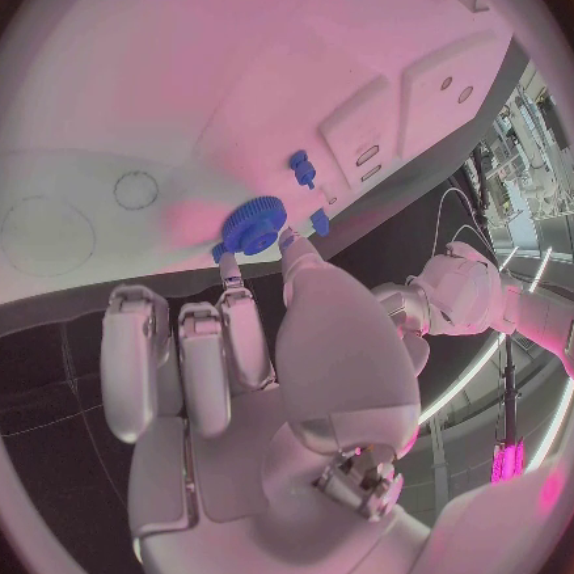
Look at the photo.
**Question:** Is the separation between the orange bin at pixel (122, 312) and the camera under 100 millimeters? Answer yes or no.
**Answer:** This image doesn't seem to have an orange bin in it.

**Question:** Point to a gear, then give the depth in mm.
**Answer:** (250, 223), 137 millimeters

